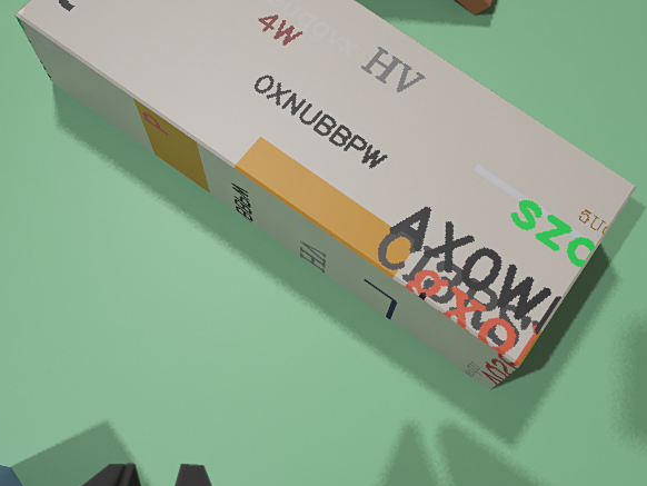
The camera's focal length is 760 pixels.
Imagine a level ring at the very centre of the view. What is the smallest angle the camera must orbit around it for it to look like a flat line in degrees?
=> 69
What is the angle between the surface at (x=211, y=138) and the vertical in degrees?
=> 90
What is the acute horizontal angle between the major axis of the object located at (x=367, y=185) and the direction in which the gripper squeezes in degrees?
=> 34
